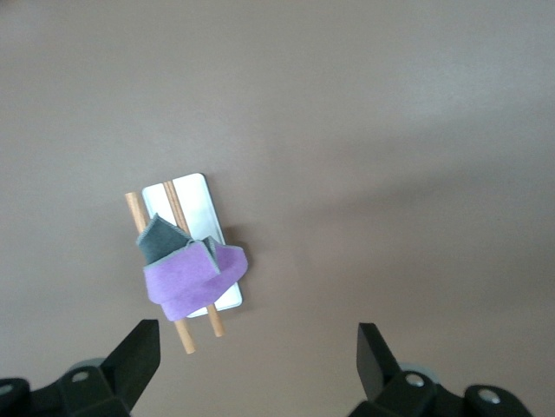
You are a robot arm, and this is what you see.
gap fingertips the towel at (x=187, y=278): 31 centimeters
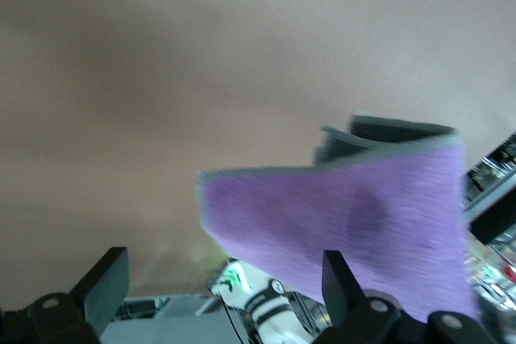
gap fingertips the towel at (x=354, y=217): 7 centimeters
